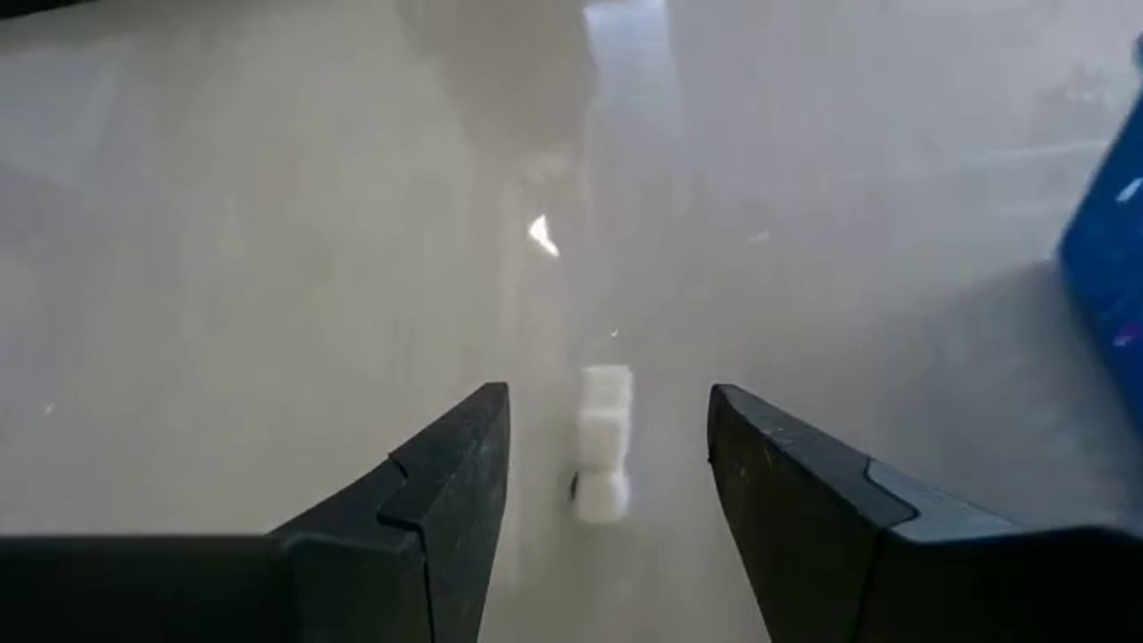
Give me the width of the small white trinket at (x=604, y=440), please. Use m.
0.013 meters
What is the length of the small white trinket at (x=604, y=440) at its widest or tallest, whichever is longer?
a. 0.080 meters
b. 0.040 meters
c. 0.020 meters
d. 0.010 meters
b
Which is nearer in depth, the small white trinket at (x=604, y=440) or the glossy table at (x=216, y=233)?
a. the small white trinket
b. the glossy table
a
